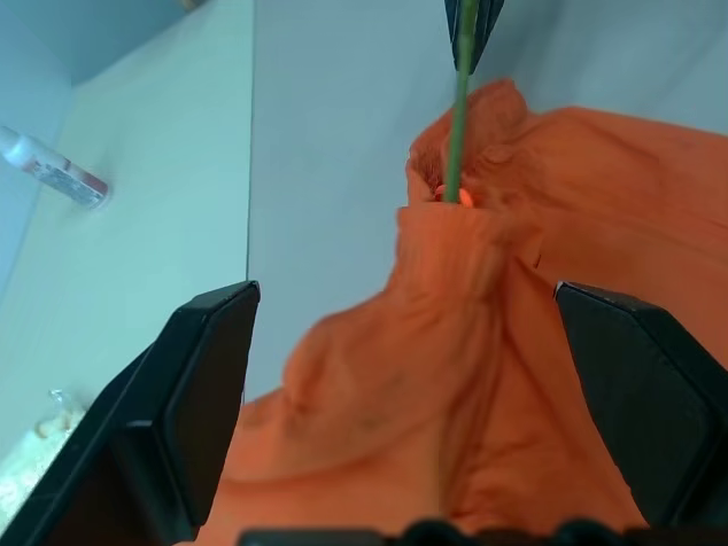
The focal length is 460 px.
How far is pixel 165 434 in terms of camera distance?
0.200 feet

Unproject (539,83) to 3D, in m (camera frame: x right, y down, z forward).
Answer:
(0.123, -0.134, 0.318)

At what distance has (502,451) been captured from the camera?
0.212 m

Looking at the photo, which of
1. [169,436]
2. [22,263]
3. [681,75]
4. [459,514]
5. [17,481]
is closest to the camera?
[169,436]

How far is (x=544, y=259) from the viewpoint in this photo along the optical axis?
9.56 inches

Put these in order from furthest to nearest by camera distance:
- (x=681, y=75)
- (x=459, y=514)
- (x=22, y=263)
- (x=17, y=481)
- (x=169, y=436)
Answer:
(x=22, y=263) > (x=17, y=481) > (x=681, y=75) > (x=459, y=514) > (x=169, y=436)

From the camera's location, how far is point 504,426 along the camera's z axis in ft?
0.707

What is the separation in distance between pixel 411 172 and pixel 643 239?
129mm

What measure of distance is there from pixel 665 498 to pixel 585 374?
28 millimetres

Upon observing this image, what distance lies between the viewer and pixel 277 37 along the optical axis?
530 mm

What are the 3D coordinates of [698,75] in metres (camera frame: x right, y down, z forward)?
(0.197, -0.117, 0.264)

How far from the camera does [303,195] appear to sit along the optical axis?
1.274 feet

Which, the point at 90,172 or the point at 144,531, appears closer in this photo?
the point at 144,531

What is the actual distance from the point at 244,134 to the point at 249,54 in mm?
139

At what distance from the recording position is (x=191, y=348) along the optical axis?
0.229 ft

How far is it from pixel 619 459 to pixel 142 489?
0.078 meters

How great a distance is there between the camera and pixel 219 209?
0.438 metres

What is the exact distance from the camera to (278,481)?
0.245 m

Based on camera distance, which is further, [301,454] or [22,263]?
[22,263]

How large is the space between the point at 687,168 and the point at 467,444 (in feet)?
0.580

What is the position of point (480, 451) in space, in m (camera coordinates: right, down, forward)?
(0.056, 0.086, 0.216)

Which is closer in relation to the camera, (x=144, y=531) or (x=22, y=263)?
(x=144, y=531)

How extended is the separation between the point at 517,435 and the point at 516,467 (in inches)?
0.56
